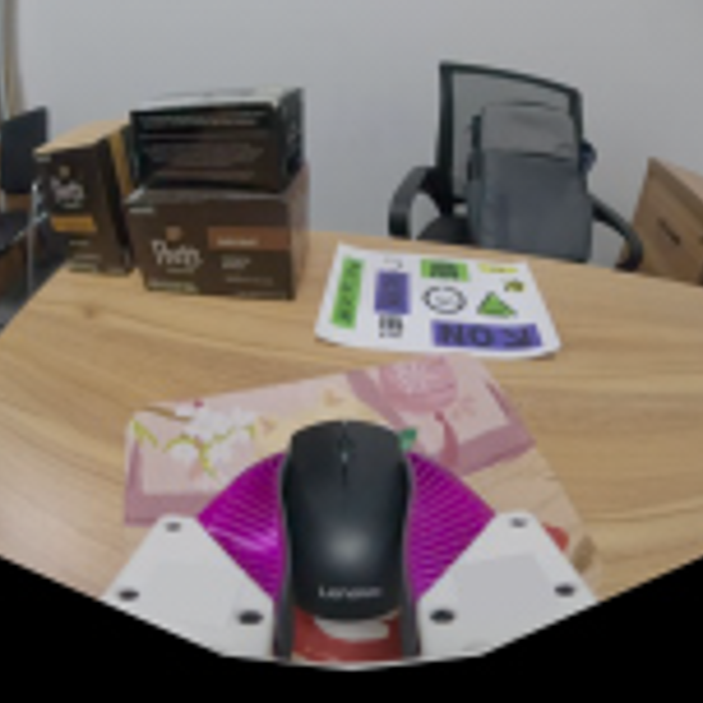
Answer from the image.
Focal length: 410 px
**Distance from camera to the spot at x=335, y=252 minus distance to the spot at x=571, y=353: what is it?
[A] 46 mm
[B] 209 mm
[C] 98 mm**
C

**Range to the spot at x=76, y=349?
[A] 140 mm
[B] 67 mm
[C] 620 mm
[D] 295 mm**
D

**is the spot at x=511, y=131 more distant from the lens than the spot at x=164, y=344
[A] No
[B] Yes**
B

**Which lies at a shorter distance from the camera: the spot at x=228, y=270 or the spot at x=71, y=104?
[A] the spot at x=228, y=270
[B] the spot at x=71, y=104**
A

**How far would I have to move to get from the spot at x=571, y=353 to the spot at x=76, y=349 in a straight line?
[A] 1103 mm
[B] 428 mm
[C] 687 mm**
B

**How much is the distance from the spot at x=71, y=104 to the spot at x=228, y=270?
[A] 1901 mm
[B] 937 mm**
A

